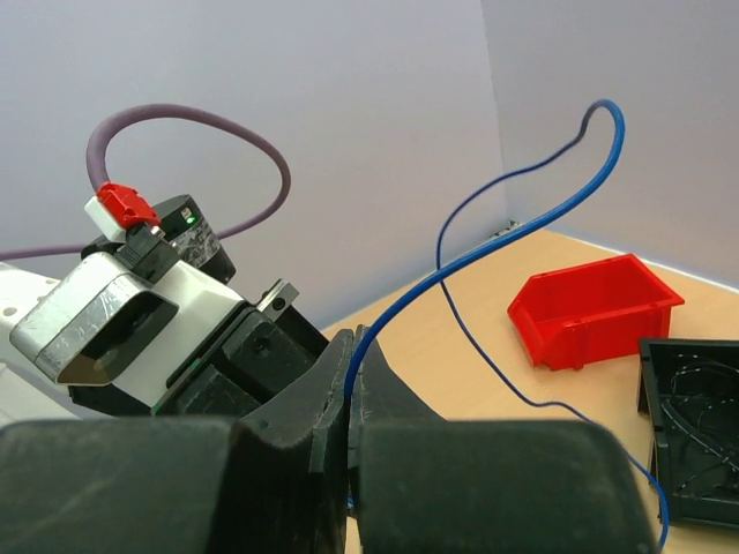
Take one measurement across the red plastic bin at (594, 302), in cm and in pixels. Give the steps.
Actual span: about 13.1 cm
Opposite edges: (584, 264), (610, 357)
Span in pixels = sqrt((610 - 584)^2 + (357 - 264)^2) = 97 px
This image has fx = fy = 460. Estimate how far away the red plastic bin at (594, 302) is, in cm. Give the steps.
Depth = focal length * actual span / span in pixels = 460 * 13.1 / 97 = 62.1 cm
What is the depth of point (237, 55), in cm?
62.7
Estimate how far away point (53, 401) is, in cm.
42.1
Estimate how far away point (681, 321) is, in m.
0.599
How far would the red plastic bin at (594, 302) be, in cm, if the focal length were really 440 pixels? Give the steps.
Depth = focal length * actual span / span in pixels = 440 * 13.1 / 97 = 59.4 cm
